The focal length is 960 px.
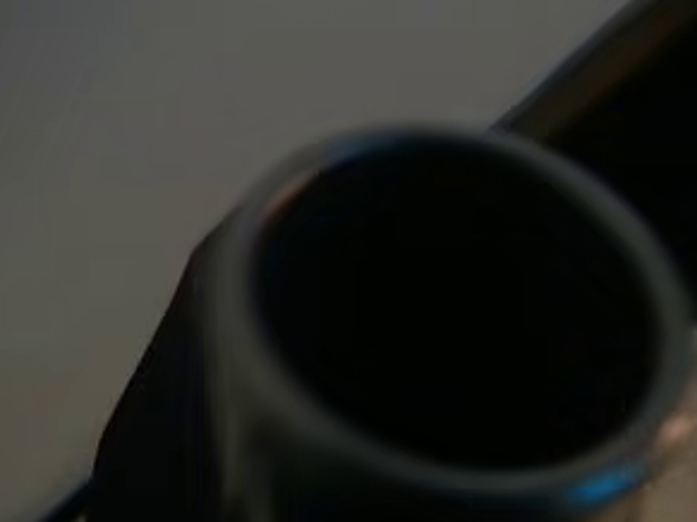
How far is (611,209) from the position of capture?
6.7 cm

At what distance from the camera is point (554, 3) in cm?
28.0

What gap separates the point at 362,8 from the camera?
0.23 m

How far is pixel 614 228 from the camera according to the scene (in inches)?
2.64

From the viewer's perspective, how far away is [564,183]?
67 mm

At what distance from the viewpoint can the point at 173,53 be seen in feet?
0.68

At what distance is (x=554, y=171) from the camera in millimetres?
67

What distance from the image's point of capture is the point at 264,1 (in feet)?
0.68
